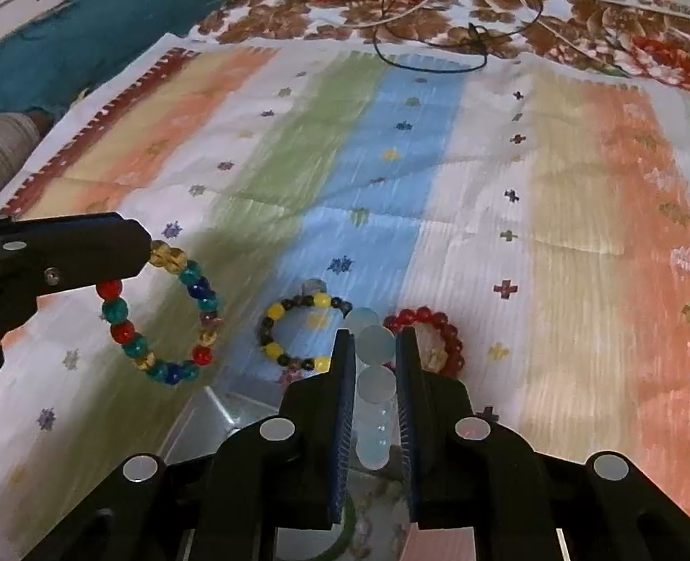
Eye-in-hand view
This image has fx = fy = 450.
Prompt: between pixel (665,91) and pixel (245,27) which is further from camera
Response: pixel (245,27)

Prompt: between pixel (339,109) and pixel (416,15) which is further from camera
Response: pixel (416,15)

Prompt: between pixel (273,74) and pixel (340,22) which is further from camera
Response: pixel (340,22)

Prompt: How far is pixel (273,74) located from pixel (339,109), in mm?
Response: 172

Prompt: Tell me how far it is between pixel (665,91) and pixel (416,15). Give it in mm.
Response: 489

Prompt: How far is pixel (468,25) from me, looking through this camera, in mm?
Response: 700

